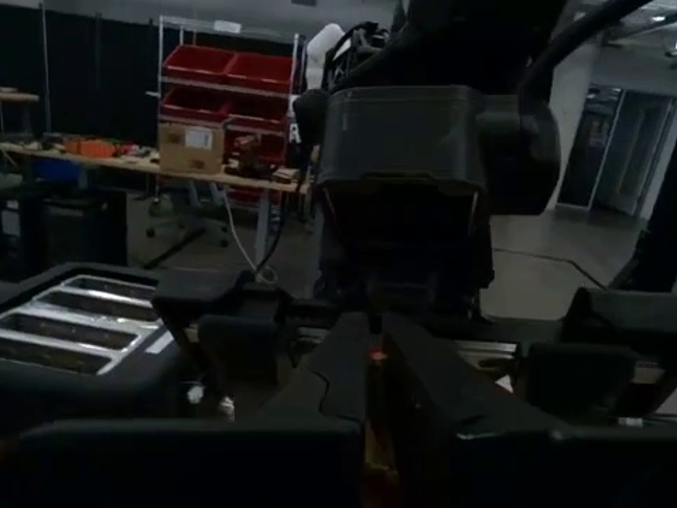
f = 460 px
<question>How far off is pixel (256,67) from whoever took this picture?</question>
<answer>~14.8 feet</answer>
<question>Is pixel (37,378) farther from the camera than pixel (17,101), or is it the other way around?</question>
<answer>pixel (17,101)</answer>
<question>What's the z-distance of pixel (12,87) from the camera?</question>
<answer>~13.7 feet</answer>
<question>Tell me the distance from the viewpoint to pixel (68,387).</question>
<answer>~1.1 feet</answer>
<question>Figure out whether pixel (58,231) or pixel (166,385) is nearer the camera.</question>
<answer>pixel (166,385)</answer>
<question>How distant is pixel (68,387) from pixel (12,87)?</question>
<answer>~16.5 feet</answer>
